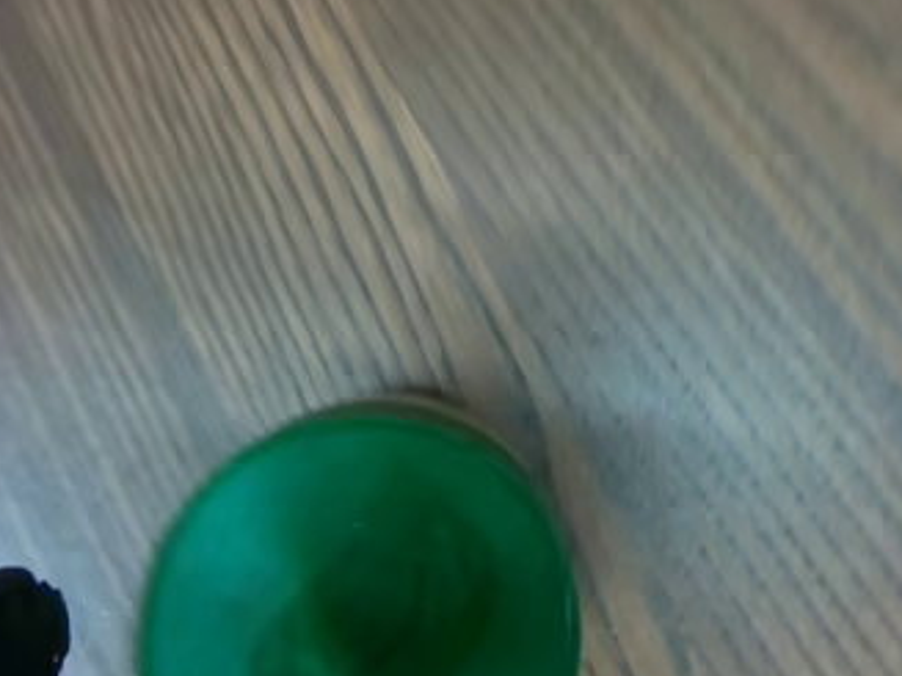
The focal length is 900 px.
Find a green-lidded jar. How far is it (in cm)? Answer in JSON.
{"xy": [359, 627], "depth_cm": 12.9}
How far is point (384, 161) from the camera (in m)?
0.22
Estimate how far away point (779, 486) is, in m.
0.22
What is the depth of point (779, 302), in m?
0.23
